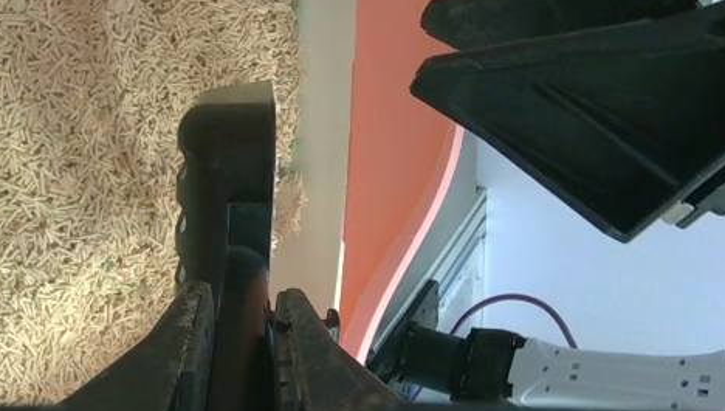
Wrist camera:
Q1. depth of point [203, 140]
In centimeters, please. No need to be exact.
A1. Depth: 18 cm.

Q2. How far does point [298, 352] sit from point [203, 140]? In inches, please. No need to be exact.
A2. 4 in

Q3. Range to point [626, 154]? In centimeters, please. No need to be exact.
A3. Approximately 21 cm.

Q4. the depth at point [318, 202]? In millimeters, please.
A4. Estimated at 389 mm.

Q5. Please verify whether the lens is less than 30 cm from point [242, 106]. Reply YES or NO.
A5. YES

